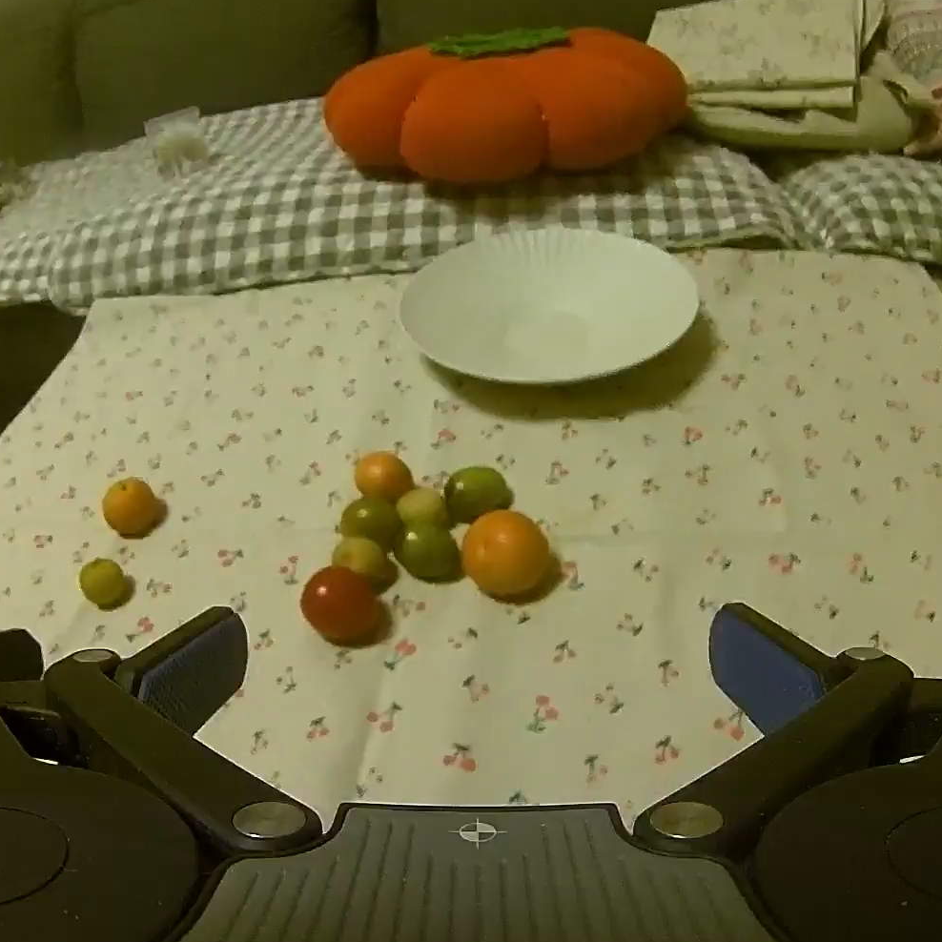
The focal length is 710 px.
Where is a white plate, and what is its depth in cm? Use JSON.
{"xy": [555, 304], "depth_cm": 53.9}
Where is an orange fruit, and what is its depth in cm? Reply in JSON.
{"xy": [507, 558], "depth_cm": 33.2}
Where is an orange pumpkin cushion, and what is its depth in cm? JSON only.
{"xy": [507, 106], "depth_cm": 55.6}
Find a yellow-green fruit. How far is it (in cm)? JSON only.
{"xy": [105, 583], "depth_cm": 35.2}
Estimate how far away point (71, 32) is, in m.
0.986
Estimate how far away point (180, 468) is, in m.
0.443
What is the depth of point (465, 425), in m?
0.447
